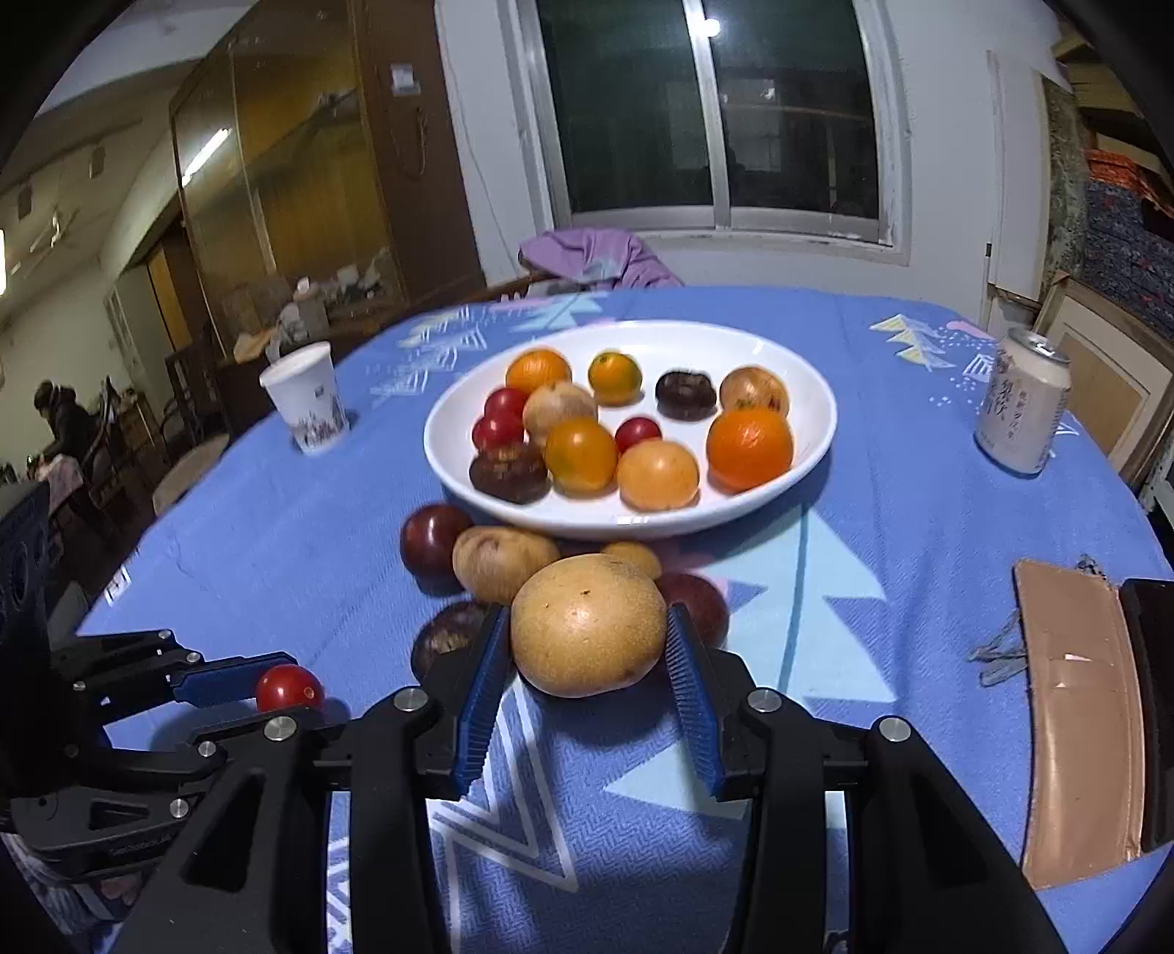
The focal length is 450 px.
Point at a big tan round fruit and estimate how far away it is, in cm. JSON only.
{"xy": [588, 617], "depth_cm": 10.9}
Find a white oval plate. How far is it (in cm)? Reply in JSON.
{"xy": [662, 346], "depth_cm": 35.5}
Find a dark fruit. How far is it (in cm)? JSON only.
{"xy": [698, 594], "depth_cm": 14.9}
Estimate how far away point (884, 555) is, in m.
0.18
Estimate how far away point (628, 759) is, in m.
0.14
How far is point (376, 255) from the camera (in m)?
1.15
